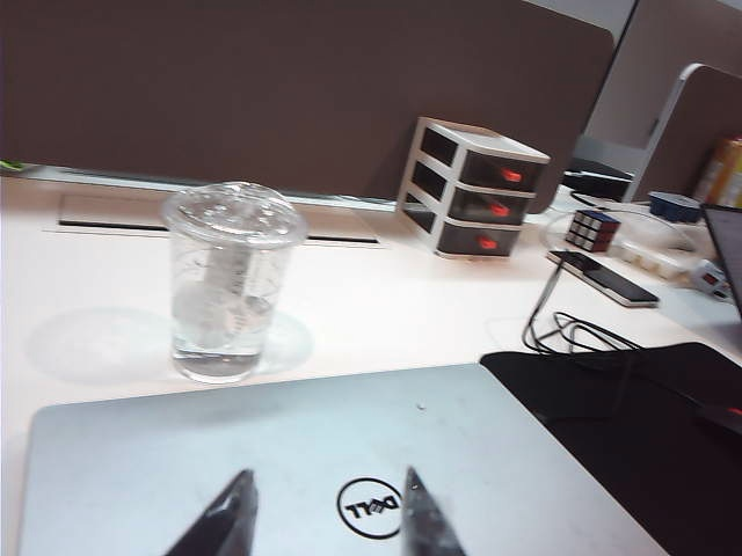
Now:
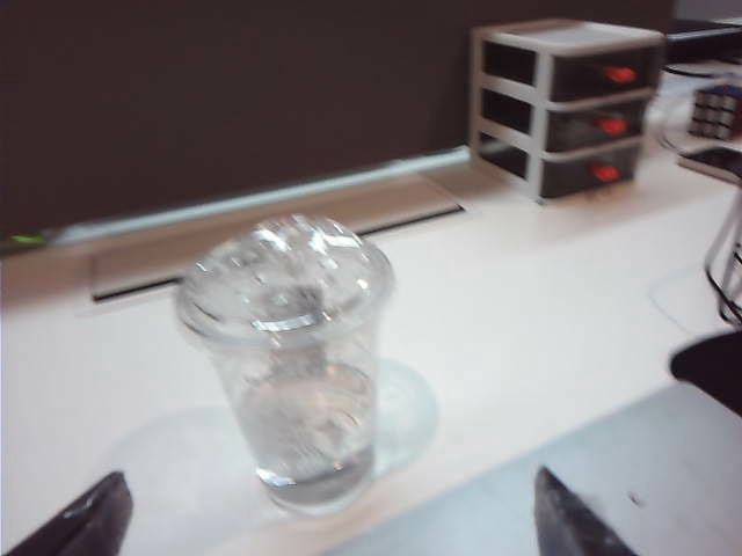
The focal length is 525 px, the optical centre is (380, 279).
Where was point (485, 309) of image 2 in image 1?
[368, 305]
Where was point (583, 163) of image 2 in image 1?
[473, 232]
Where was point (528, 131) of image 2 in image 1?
[439, 199]
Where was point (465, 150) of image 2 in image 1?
[393, 204]
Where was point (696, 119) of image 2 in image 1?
[571, 231]
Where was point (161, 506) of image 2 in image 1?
[95, 355]
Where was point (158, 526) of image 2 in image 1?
[91, 364]
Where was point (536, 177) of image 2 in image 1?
[437, 234]
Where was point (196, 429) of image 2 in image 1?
[131, 319]
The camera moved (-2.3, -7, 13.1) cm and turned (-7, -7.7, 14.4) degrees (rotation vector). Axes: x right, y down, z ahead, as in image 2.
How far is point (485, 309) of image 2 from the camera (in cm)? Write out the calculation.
Same point in image 1: (368, 305)
Lens distortion: small
With the camera's turn undone = (368, 305) rotated by (7, 7.7, -14.4) degrees = (437, 235)
Parallax in y = 235 - 309 = -74 px
Pixels from centre = 235 - 279 = -44 px
Depth = (focal length * move down - pixels from centre * move ahead) / parallax = (525 * (-7) - (-44) * 13.1) / (-74) = (-3675 - (-576.4)) / (-74) = -3098.6 / (-74) = 41.9 cm
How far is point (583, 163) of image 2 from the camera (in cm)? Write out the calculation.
Same point in image 1: (473, 232)
Lens distortion: small
With the camera's turn undone = (473, 232) rotated by (7, 7.7, -14.4) degrees = (526, 132)
Parallax in x = 526 - 583 = -57 px
Pixels from centre = 526 - 380 = 146 px
Depth = (focal length * move right - pixels from centre * move ahead) / parallax = (525 * (-2.3) - 146 * 13.1) / (-57) = (-1207.5 - 1912.6) / (-57) = -3120.1 / (-57) = 54.7 cm
